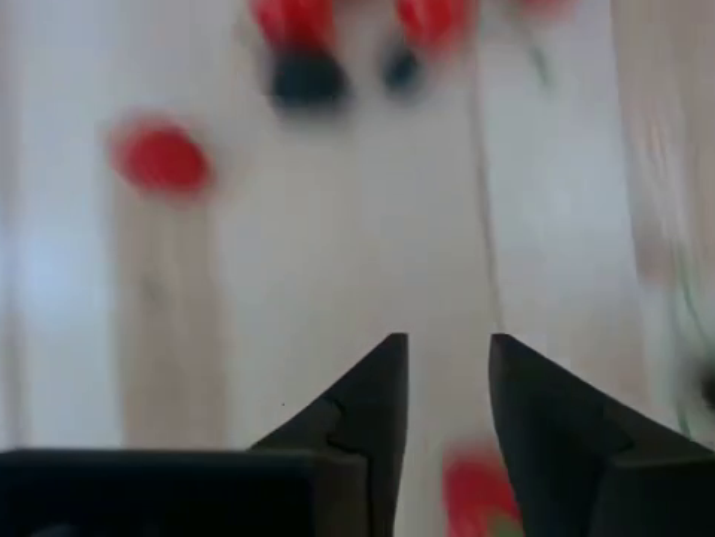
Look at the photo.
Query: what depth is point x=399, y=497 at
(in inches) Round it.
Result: Point x=399, y=497 sits about 6 in away.
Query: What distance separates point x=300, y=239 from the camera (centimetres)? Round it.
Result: 16 cm or so.
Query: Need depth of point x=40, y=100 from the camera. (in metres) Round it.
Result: The depth is 0.19 m.
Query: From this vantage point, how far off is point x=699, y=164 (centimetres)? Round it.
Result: The camera is 14 cm from point x=699, y=164.
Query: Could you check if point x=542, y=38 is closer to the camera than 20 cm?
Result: Yep.
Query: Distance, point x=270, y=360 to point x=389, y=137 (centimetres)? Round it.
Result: About 8 cm, straight-line.
